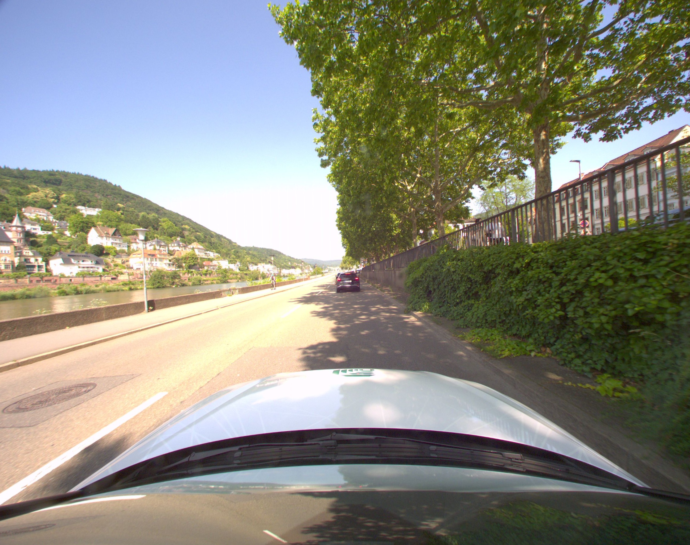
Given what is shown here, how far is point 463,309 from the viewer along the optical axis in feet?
22.4

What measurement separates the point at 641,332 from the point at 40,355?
10.5 metres

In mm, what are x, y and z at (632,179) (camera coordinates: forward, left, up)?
(3101, -3391, 1085)

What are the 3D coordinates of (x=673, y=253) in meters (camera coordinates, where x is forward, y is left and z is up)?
(2.40, -3.01, 0.16)

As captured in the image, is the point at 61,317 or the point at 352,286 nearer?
the point at 61,317

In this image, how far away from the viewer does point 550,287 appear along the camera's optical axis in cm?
357

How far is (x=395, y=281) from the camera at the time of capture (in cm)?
1868

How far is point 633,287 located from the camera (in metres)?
2.68

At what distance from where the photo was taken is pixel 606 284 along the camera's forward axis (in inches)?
111

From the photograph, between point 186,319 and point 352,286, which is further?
point 352,286

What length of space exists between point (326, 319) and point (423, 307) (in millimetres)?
3190

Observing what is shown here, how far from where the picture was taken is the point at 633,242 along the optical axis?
2673 mm

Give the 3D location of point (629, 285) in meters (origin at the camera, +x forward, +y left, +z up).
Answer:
(2.71, -2.94, -0.15)

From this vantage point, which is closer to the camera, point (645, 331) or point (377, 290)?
point (645, 331)

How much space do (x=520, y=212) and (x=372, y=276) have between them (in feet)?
114

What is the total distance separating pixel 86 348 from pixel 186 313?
525cm

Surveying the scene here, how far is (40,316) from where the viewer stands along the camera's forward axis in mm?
8317

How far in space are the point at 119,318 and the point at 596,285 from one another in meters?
15.1

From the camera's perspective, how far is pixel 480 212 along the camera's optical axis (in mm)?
63694

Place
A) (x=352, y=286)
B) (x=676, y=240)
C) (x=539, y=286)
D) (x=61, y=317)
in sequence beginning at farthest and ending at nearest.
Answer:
(x=352, y=286)
(x=61, y=317)
(x=539, y=286)
(x=676, y=240)

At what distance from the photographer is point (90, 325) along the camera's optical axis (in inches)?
374

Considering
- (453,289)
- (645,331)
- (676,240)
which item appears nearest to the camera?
(676,240)

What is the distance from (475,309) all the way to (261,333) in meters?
5.37
